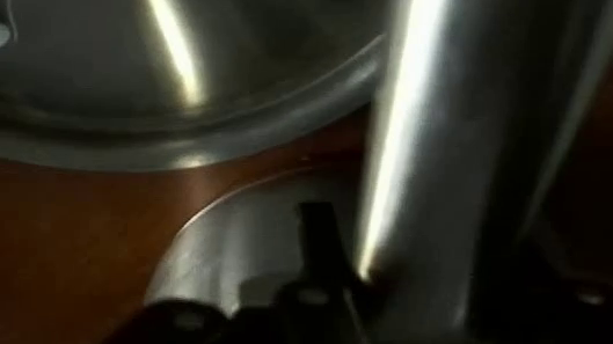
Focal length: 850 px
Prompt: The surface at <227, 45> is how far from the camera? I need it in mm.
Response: 197 mm or so.

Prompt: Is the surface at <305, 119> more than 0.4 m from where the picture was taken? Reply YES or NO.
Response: NO

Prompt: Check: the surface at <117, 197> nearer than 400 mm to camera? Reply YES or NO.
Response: YES

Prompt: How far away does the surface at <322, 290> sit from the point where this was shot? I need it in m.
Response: It's roughly 0.125 m from the lens.

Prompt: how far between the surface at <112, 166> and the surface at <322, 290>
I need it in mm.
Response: Estimated: 111 mm.

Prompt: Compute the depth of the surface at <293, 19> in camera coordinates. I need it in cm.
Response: Roughly 19.2 cm.

